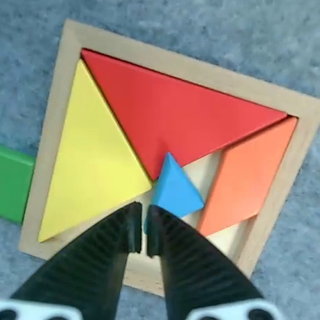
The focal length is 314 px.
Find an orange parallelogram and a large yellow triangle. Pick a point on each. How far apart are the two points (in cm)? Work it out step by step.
Orange parallelogram: at (249, 174), depth ≈ 14.4 cm
Large yellow triangle: at (88, 160), depth ≈ 14.8 cm
Gap in the image plane ≈ 7.5 cm
Depth gap = 14.8 − 14.4 = 0.4 cm
Total distance = √(gap in the image plane² + depth gap²) = √(7.5² + 0.4²) = 7.5 cm
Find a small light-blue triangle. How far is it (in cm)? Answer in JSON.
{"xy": [176, 187], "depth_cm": 14.4}
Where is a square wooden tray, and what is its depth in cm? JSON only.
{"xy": [196, 73], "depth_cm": 13.6}
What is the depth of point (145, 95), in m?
0.139
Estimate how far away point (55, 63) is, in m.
0.147
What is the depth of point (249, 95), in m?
0.136
